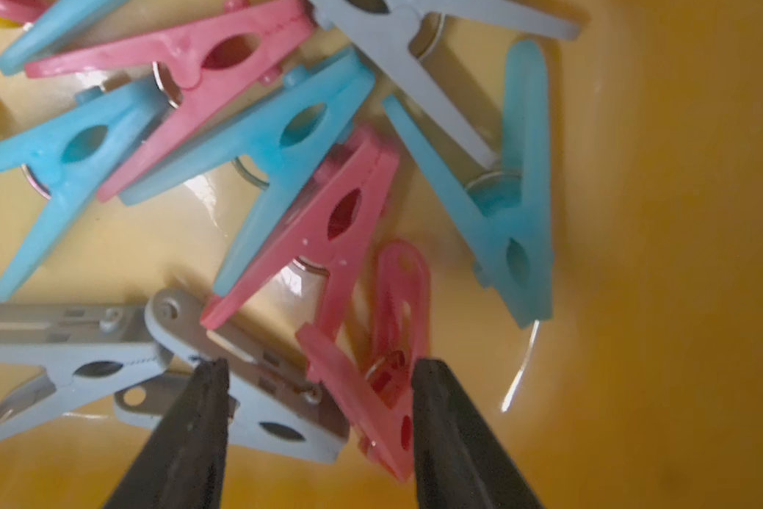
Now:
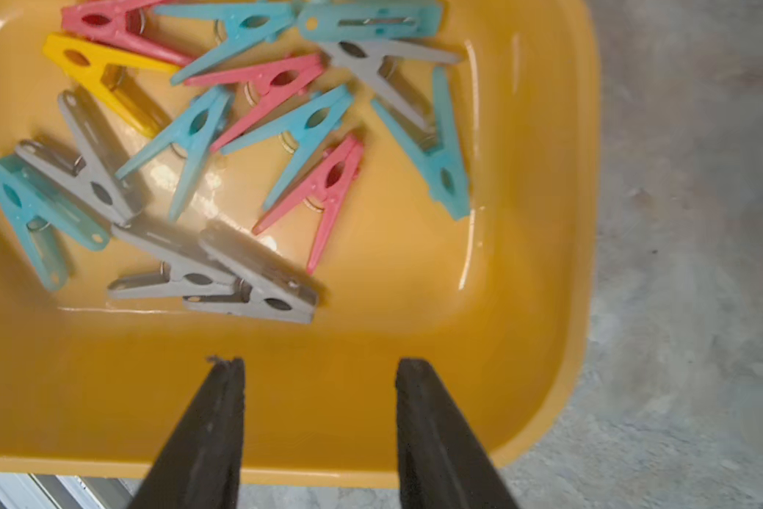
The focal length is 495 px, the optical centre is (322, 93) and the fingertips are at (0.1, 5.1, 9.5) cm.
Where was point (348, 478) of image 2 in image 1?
out of view
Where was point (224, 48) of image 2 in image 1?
out of view
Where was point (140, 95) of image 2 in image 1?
out of view
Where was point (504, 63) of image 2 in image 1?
[659, 45]
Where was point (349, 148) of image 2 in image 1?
[370, 164]
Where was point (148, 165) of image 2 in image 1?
out of view
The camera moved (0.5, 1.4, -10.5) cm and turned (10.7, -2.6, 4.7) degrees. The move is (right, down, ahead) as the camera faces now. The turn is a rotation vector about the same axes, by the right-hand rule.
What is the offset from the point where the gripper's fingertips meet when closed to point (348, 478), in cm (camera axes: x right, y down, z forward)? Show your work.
Same point in image 1: out of view, so can't triangulate
Estimated depth ~ 15.2 cm
Right of the camera ~ 0.8 cm
Down from the camera ~ 11.0 cm
From the fingertips = (right, down, depth) - fingertips = (0.8, 11.0, 15.2) - (0.1, 5.1, 9.5) = (0.7, 5.9, 5.7) cm
If I closed now, would that point be between the fingertips? no
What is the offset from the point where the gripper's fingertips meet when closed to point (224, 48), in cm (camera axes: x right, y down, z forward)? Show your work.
Same point in image 1: out of view, so can't triangulate
Estimated depth ~ 19.9 cm
Right of the camera = (x - centre x) * depth / focal length = (224 - 322) * 19.9 / 495 = -3.9 cm
Down from the camera = (y - centre y) * depth / focal length = (48 - 93) * 19.9 / 495 = -1.8 cm
From the fingertips = (right, down, depth) - fingertips = (-3.9, -1.8, 19.9) - (0.1, 5.1, 9.5) = (-4.0, -6.9, 10.4) cm
If I closed now, would that point be between the fingertips? no
